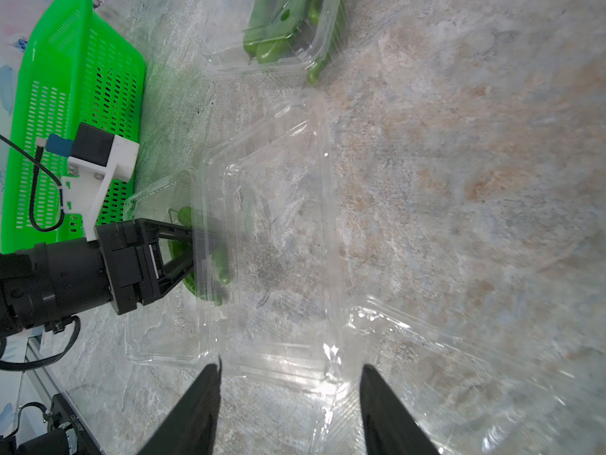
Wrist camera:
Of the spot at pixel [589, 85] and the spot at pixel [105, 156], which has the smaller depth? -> the spot at pixel [589, 85]
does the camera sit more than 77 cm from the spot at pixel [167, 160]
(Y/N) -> N
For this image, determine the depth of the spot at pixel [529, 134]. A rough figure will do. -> 17 cm
